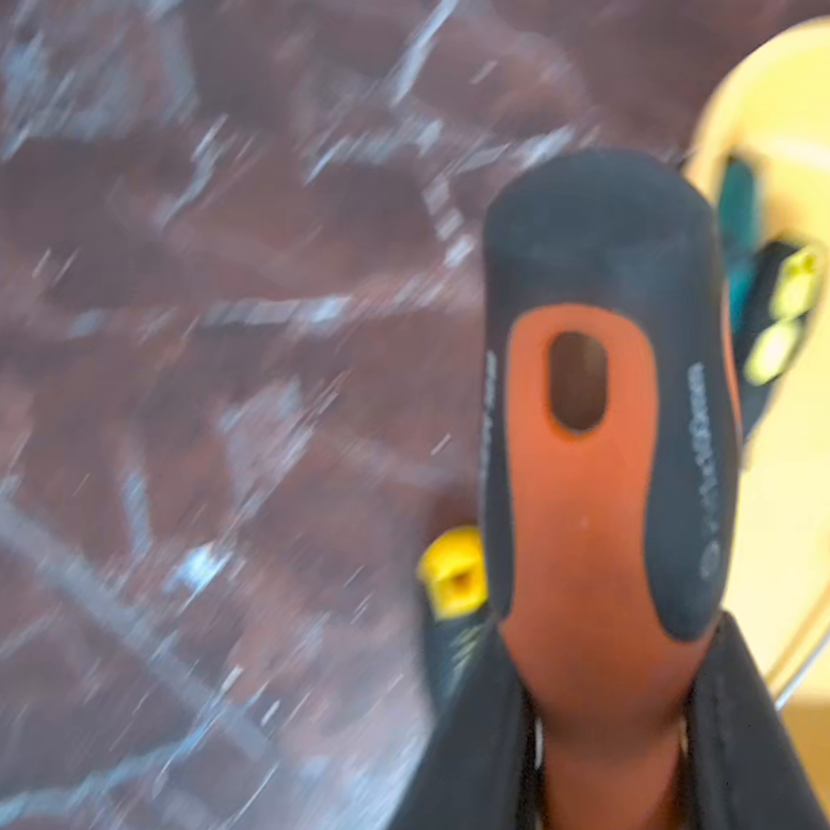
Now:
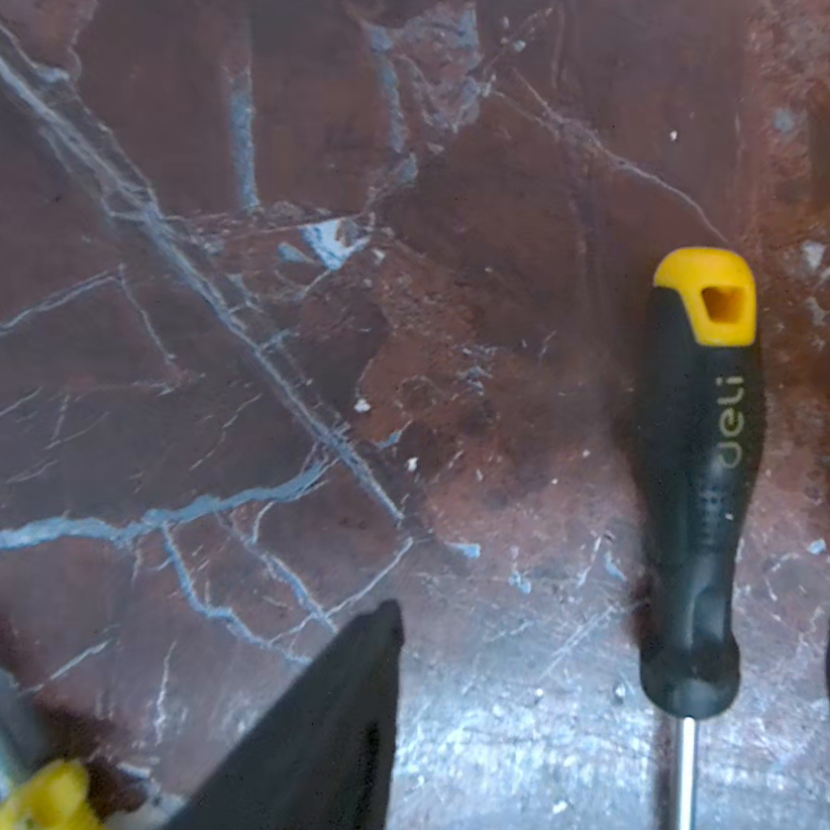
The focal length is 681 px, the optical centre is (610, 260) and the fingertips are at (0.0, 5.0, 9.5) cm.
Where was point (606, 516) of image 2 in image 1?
[415, 724]
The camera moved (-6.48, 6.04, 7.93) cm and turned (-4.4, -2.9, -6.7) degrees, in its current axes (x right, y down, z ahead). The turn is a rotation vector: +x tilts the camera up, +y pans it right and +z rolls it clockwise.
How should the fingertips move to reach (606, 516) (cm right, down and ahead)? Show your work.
Match in image 1: (415, 724)
Lens distortion: small
With the camera's turn undone = (415, 724) rotated by (4.4, 2.9, 6.7) degrees = (413, 623)
Disparity in x = 413 - 606 = -193 px
Pixels from centre = 413 - 610 = -197 px
Depth = (focal length × move right - pixels from centre × move ahead) / disparity = (681 × (-6.48) - (-197) × 7.93) / (-193) = (-4412.88 - (-1562.21)) / (-193) = -2850.67 / (-193) = 14.8 cm
Right of the camera ≈ -0.1 cm
Down from the camera ≈ 5.2 cm
From the fingertips = (right, down, depth) - fingertips = (-0.1, 5.2, 14.8) - (0.0, 5.0, 9.5) = (-0.1, 0.2, 5.3) cm
Would closing now pinch that exact spot? no
